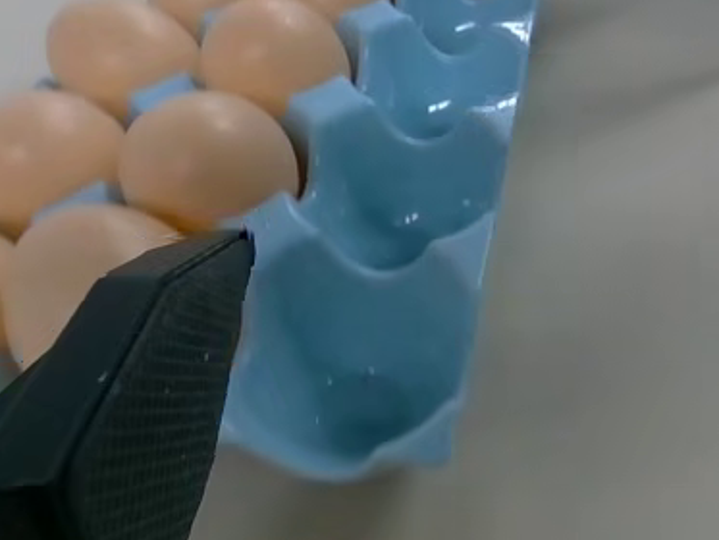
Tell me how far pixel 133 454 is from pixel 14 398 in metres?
0.011

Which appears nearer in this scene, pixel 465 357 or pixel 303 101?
pixel 465 357

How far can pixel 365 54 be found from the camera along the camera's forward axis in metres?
0.230

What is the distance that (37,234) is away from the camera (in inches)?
6.55

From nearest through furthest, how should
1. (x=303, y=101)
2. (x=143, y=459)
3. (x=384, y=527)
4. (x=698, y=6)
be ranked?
(x=143, y=459) < (x=384, y=527) < (x=303, y=101) < (x=698, y=6)

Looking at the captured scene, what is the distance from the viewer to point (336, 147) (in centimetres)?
19.9

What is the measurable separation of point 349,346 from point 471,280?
30 millimetres

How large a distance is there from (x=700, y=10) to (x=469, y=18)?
99mm

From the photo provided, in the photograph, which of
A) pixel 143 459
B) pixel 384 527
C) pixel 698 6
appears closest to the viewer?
pixel 143 459

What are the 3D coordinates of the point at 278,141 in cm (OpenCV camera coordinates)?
(-2.0, -3.3, 19.6)

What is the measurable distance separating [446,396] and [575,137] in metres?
0.118

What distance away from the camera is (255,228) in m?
0.172

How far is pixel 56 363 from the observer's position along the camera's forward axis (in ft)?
0.230

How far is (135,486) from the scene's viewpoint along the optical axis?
7.1cm

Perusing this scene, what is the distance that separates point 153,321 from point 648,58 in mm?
240

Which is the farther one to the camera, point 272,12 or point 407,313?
point 272,12

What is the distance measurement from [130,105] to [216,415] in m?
0.158

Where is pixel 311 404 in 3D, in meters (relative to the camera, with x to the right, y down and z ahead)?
(-0.010, 0.027, 0.162)

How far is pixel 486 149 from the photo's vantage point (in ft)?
0.626

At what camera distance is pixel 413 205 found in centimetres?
20.1

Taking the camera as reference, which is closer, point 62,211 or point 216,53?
point 62,211

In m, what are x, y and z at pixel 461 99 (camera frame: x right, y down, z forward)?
(0.032, -0.054, 0.236)

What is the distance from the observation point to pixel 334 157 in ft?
0.652
